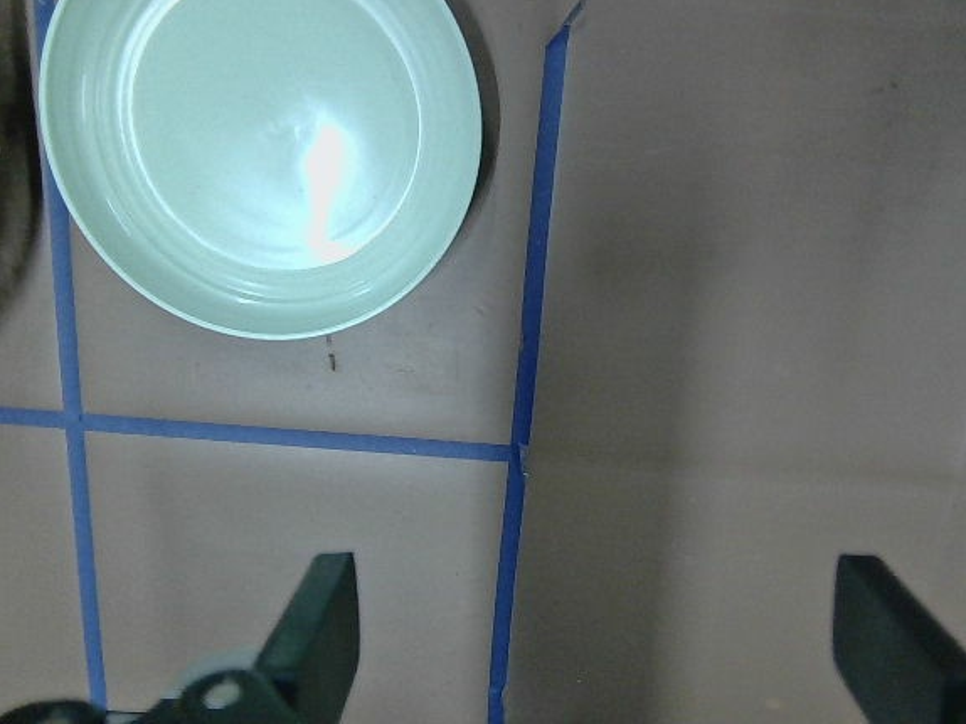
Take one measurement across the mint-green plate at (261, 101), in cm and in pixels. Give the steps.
Physical size ≈ 19.9 cm
Edges: (42, 127), (480, 127)
Size in pixels = 480 - 42 = 438 px
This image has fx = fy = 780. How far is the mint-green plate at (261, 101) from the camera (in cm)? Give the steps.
Distance from the camera = focal length × physical size / size in pixels = 780 × 19.9 / 438 = 35.4 cm
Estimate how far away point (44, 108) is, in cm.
35.0
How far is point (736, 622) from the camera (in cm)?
44.8
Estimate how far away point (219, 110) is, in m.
0.370
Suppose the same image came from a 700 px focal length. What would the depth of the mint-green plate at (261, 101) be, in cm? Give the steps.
Distance from the camera = focal length × physical size / size in pixels = 700 × 19.9 / 438 = 31.8 cm
